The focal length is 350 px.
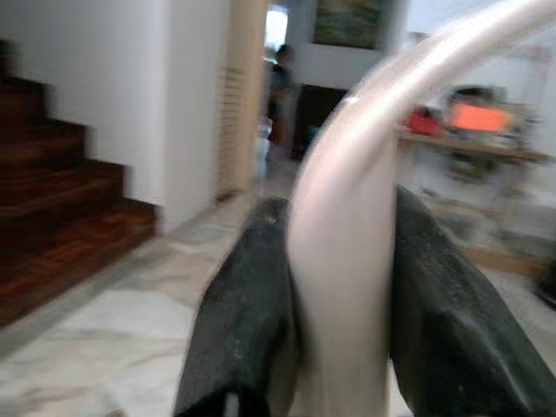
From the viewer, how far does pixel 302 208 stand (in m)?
0.06

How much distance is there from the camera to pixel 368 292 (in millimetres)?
65

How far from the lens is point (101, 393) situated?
0.89m

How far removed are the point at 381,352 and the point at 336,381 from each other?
1.1 cm

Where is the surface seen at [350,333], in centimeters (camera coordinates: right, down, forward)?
(1.4, 2.5, 6.8)

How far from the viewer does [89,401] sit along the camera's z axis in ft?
2.86

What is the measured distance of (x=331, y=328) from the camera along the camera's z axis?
0.07m

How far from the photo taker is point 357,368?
7.1cm

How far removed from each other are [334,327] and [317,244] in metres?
0.02

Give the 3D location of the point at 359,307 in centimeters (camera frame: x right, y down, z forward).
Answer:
(1.5, 2.0, 6.6)

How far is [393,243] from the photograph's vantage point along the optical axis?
2.55 inches

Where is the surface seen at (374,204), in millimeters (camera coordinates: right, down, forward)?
(17, 0, 61)

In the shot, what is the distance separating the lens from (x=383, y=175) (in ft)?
0.20

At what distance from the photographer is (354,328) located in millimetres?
68
